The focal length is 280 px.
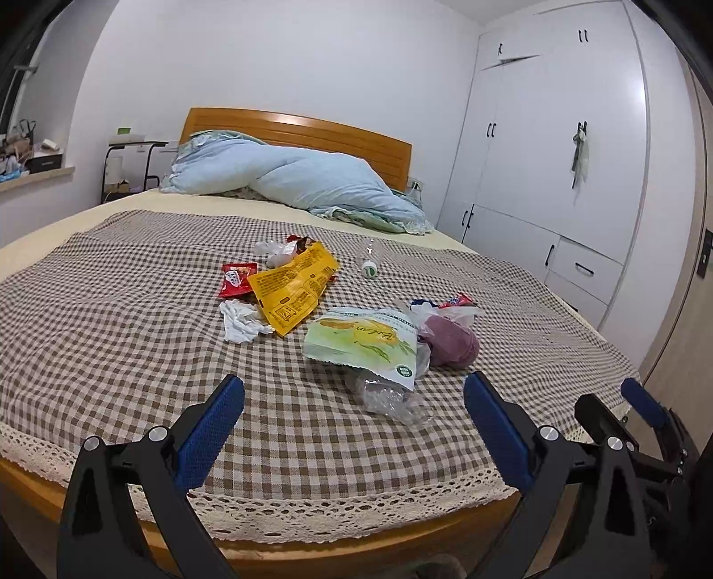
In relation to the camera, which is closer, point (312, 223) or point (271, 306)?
point (271, 306)

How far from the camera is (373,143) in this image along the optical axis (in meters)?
1.833

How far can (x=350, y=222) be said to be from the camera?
44.83 inches

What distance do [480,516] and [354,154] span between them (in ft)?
6.694

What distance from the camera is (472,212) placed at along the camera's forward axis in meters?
1.837

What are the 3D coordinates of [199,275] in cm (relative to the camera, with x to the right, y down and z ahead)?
(-24.4, -2.4, 37.8)

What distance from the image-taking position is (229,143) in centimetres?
132.5

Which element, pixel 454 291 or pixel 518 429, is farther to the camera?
pixel 454 291

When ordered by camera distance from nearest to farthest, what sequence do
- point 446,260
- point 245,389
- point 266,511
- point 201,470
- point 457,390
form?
point 201,470, point 266,511, point 245,389, point 457,390, point 446,260

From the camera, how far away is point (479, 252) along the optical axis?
1.756 metres

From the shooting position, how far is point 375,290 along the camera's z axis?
1.630 feet

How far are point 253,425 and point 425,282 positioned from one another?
1.649 feet

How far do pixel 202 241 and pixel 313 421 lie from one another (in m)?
0.497

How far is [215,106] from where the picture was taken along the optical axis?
1462 mm

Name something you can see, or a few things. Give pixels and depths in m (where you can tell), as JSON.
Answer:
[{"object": "yellow wrapper", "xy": [292, 285], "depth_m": 0.357}, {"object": "side table", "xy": [154, 144], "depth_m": 1.188}, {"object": "crushed clear bottle", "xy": [392, 399]}, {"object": "small red packet", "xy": [238, 279], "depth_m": 0.344}, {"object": "blue duvet", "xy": [290, 182], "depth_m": 1.180}, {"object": "green-and-white bag", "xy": [363, 341], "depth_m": 0.251}]

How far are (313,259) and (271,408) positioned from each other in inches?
11.26

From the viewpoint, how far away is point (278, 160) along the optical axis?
1.238m

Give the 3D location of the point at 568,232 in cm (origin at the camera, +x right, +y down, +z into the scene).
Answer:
(106.8, -29.9, 106.0)
